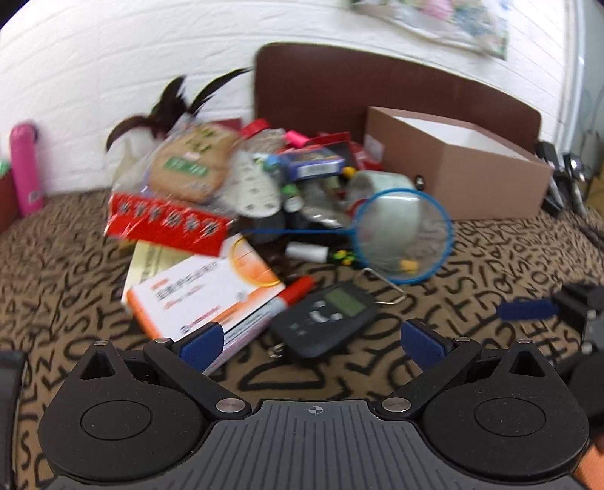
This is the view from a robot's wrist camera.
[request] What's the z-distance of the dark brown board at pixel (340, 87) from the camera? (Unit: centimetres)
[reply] Around 46.7 cm.
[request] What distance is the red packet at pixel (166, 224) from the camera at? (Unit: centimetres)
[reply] Around 19.1 cm.
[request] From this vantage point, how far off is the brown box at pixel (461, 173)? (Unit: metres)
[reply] Around 0.333 m.
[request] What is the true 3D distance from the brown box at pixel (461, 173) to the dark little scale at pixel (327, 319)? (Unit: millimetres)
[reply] Around 280 mm.
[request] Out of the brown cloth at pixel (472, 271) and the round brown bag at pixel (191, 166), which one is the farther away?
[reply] The brown cloth.
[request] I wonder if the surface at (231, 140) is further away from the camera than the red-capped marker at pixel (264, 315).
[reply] Yes.
